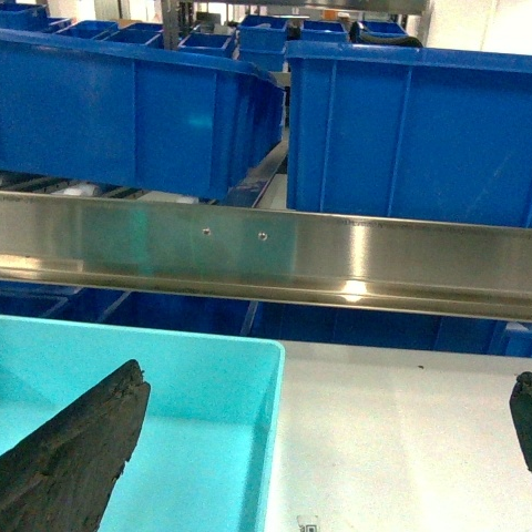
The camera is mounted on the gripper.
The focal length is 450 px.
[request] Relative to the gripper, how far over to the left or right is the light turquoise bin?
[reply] From here, 27.6 cm left.
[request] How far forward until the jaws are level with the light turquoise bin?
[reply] Looks like 22.7 cm.
